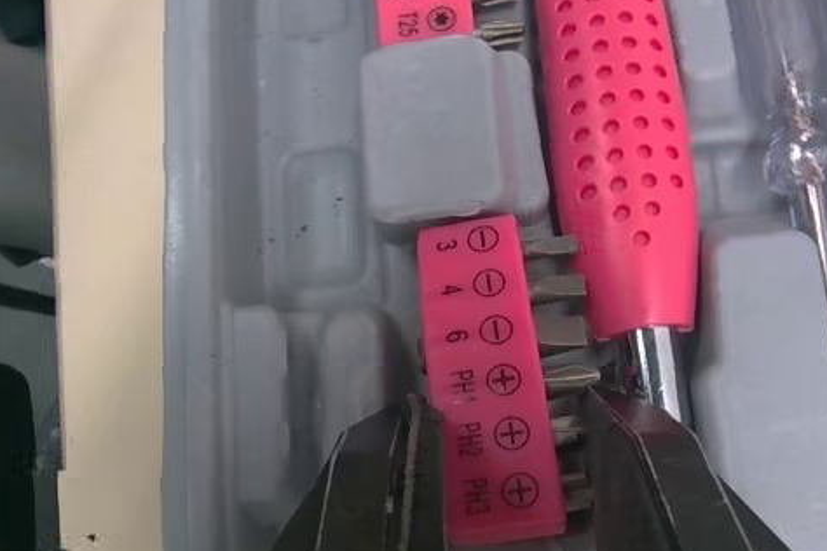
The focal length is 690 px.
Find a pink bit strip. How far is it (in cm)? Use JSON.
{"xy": [482, 340], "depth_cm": 9.7}
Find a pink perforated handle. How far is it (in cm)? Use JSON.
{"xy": [613, 147], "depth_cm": 10.3}
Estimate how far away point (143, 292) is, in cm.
12.1
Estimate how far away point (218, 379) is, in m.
0.102
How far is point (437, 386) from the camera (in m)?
0.096
